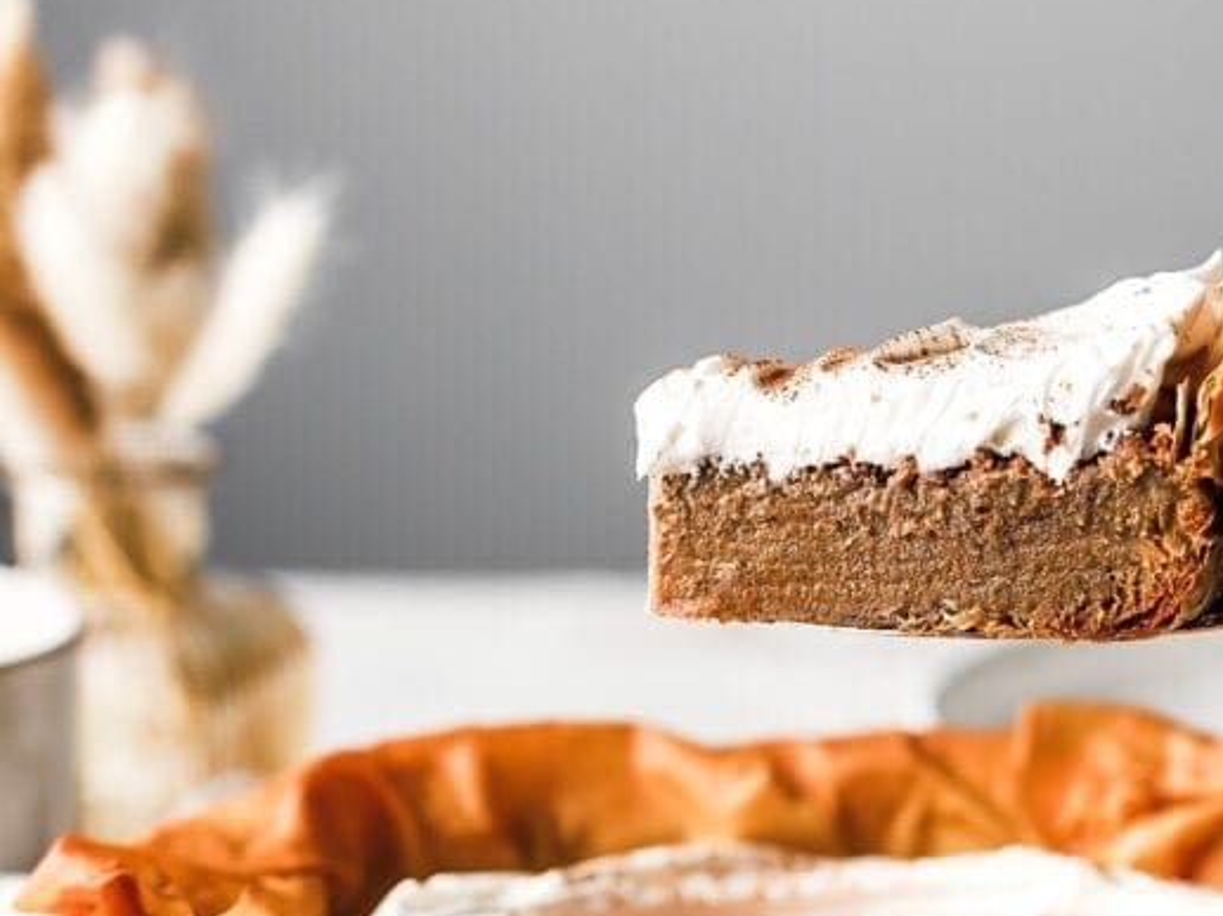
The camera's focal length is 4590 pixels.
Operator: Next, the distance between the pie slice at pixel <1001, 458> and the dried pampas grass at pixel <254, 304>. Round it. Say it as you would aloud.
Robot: Fifteen inches
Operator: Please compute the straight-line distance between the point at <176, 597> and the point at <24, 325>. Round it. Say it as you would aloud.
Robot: Three inches
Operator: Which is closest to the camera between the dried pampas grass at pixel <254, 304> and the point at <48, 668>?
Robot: The point at <48, 668>
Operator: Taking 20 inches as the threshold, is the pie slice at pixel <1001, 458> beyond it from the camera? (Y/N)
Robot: Y
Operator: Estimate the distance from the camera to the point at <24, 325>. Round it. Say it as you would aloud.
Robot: Forty-one inches
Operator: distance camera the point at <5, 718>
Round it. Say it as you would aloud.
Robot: Thirty-two inches
